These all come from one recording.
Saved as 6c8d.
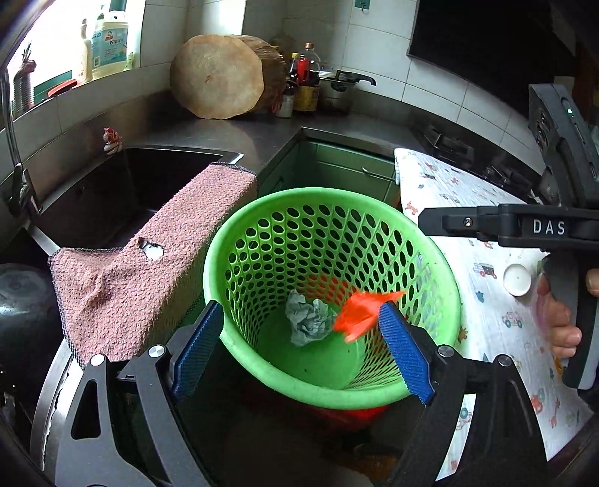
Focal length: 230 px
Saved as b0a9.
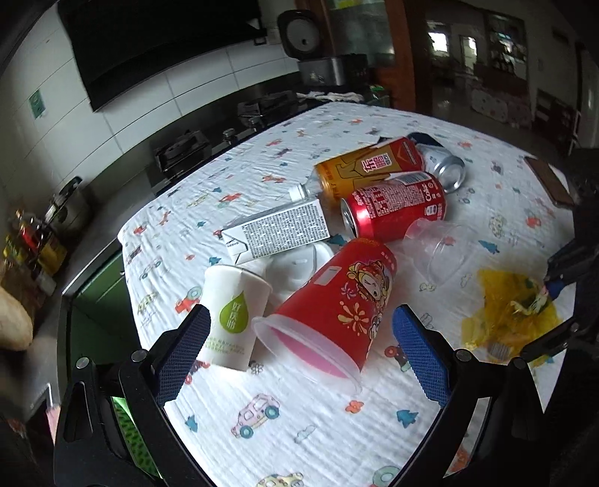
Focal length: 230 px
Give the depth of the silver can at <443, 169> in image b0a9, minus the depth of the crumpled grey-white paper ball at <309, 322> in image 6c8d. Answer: -13.1 centimetres
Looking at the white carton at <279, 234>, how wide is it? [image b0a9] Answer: 4.4 centimetres
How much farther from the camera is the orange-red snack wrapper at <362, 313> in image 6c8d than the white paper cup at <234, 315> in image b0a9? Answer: 9.4 centimetres
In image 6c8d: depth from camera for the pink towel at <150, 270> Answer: 20.8 centimetres
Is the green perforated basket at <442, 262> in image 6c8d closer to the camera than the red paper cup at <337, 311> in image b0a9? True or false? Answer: false
